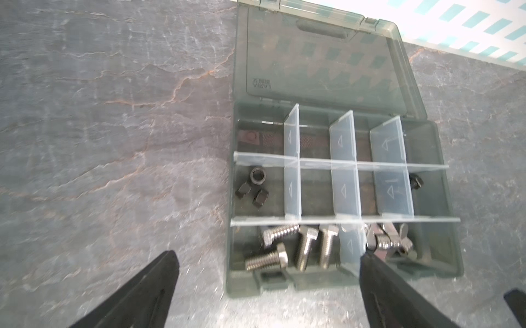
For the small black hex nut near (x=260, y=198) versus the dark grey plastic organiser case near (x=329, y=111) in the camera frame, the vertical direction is down.
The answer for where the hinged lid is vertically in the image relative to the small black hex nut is up.
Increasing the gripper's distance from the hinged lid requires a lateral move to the left.
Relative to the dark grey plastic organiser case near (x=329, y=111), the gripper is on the left.
